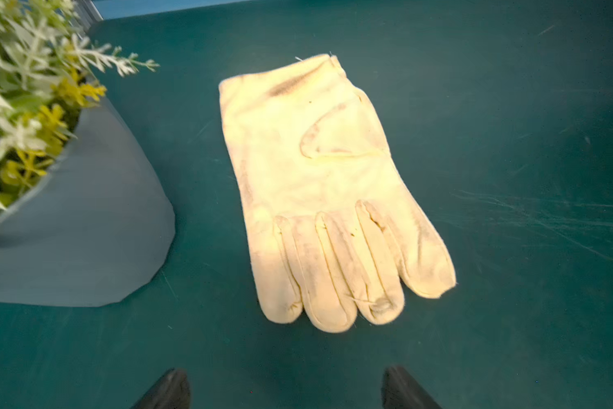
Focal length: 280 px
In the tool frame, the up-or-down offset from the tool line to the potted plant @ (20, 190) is 4.1 centimetres up.
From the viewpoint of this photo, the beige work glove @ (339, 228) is 20.1 centimetres away.
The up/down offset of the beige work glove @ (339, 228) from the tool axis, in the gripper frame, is 2.0 centimetres down.
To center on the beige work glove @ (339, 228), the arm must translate right.
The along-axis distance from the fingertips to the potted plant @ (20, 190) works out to 3.9 centimetres.
